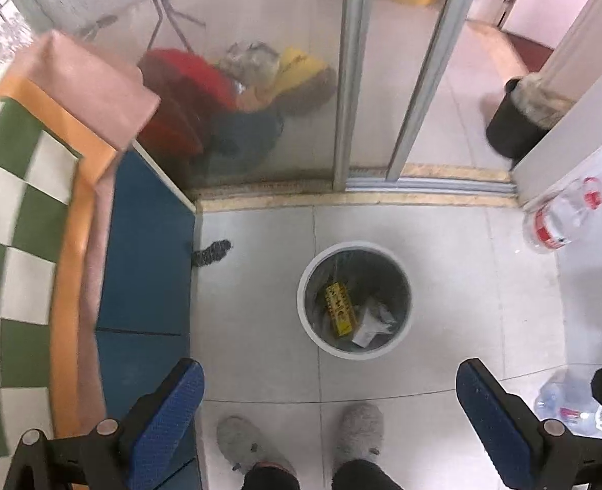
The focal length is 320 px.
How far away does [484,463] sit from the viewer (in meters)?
0.716

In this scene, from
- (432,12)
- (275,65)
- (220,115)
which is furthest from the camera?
(220,115)

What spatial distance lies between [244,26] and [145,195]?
0.402 m

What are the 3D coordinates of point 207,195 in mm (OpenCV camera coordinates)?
(-331, -176, 1057)

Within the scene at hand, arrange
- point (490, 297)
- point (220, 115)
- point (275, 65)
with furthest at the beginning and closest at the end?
1. point (490, 297)
2. point (220, 115)
3. point (275, 65)

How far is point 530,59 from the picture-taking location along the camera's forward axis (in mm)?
1295

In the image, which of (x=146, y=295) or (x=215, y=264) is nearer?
(x=146, y=295)

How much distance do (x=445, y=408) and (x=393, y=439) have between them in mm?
192

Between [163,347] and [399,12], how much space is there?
2.800 feet

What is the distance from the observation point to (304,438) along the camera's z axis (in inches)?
31.38

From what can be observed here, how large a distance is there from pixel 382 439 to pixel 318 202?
2.583 ft

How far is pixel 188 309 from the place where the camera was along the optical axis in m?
0.852

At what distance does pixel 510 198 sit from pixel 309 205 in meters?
0.776

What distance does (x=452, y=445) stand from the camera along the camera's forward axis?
29.62 inches

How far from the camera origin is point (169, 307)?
0.729 metres

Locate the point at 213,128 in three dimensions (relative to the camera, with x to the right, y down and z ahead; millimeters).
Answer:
(-227, -298, 739)

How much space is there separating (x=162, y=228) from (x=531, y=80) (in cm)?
133.1

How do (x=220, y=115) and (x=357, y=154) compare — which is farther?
(x=357, y=154)

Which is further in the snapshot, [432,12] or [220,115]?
[220,115]

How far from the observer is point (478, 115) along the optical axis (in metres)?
1.131

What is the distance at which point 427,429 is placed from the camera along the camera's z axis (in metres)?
0.779

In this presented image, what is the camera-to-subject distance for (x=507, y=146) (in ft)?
3.207

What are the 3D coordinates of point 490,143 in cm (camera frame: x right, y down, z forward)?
(77.1, -43.9, 107.2)
